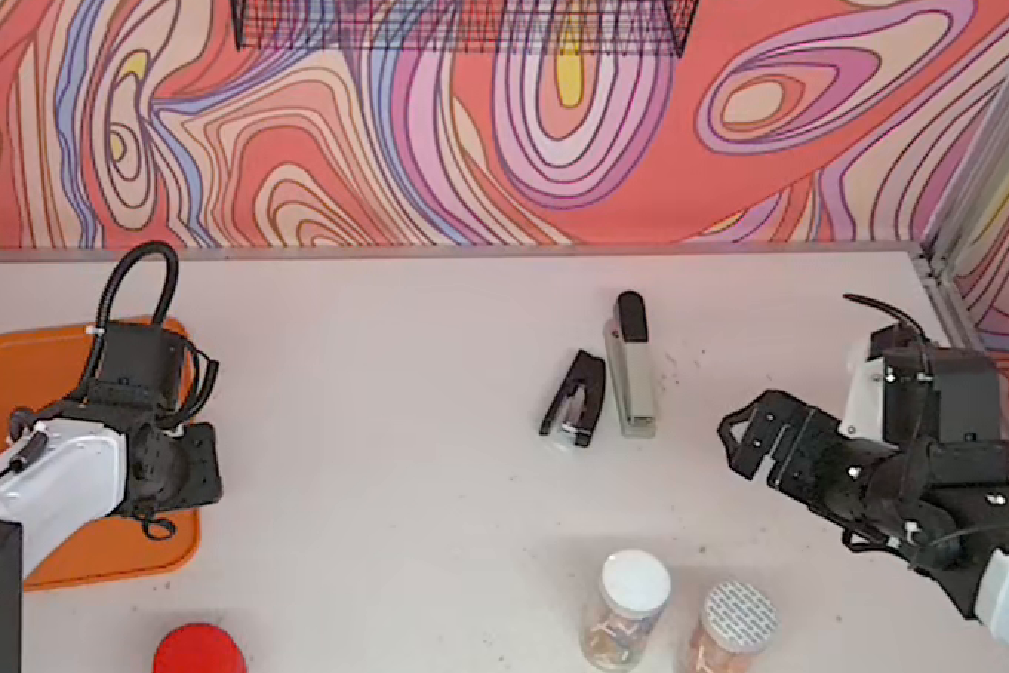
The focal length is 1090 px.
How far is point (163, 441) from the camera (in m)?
0.775
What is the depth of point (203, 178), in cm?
119.3
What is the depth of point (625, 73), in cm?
110.1
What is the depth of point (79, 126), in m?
1.137
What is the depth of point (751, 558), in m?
0.993
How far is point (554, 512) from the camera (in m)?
1.026
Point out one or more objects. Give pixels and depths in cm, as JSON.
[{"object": "red lid candy jar", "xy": [196, 667], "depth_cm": 82.2}, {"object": "beige and black stapler", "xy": [628, 334], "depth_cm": 109.2}, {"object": "patterned lid candy jar", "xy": [738, 618], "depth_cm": 82.1}, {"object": "white lid candy jar", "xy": [637, 583], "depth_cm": 84.3}]
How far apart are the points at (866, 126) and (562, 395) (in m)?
0.446
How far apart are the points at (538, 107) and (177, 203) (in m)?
0.410
